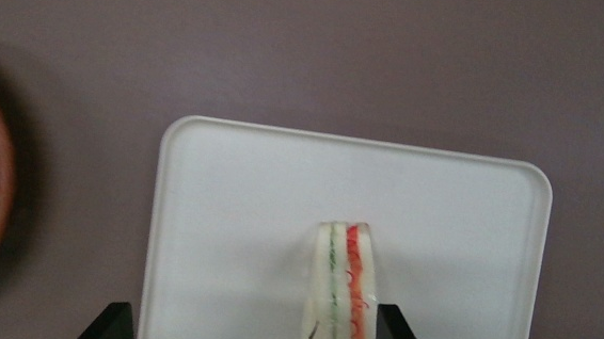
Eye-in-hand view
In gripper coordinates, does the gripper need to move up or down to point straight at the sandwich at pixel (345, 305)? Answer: down
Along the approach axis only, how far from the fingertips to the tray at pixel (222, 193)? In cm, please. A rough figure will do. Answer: 24
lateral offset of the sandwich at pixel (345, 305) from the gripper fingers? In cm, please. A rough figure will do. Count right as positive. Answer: 6
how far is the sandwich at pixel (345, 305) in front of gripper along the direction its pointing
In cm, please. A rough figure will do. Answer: 19
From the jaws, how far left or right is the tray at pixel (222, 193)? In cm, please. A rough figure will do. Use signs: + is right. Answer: -5
